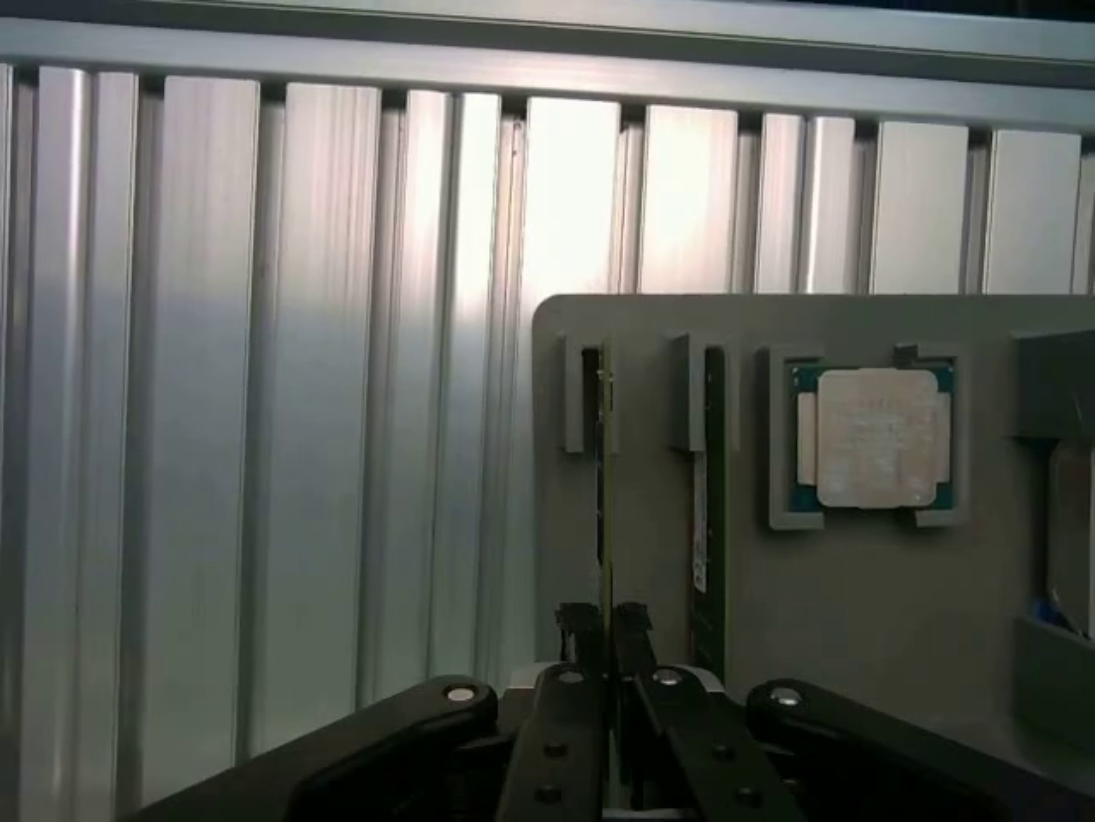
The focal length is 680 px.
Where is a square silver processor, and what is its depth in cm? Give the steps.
Position in the image: (880, 427)
Endpoints: (880, 369), (880, 507)
Span in pixels = 507 − 369 = 138 px
Physical span ≈ 4.3 cm
Distance = focal length × physical span ÷ span in pixels = 680 × 4.3 ÷ 138 = 21.2 cm
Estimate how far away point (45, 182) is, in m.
0.217
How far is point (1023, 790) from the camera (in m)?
0.077
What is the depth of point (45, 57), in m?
0.216
